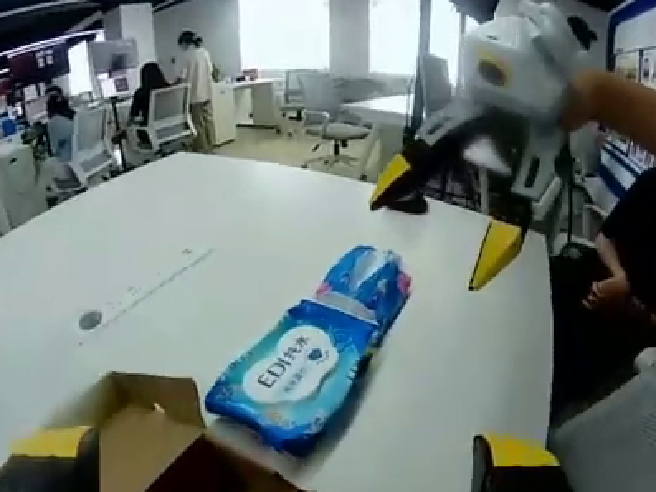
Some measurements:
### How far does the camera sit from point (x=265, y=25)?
4.3 meters.

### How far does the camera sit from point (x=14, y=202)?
1.9 meters.

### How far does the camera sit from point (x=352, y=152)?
3.3 meters.

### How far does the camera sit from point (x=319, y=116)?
2.8 meters.

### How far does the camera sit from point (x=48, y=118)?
1.9 meters.

